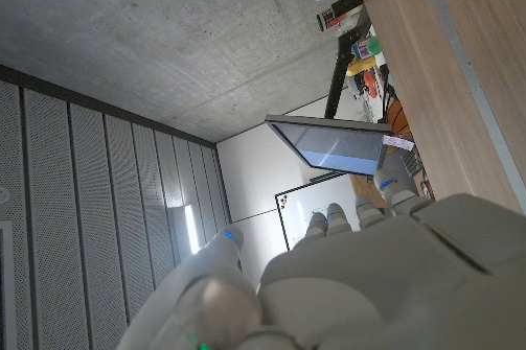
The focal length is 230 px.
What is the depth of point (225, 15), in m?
1.20
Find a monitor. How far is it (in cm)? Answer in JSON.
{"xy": [338, 145], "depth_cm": 79.7}
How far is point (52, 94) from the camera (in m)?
1.30
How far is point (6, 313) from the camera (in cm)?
93.3
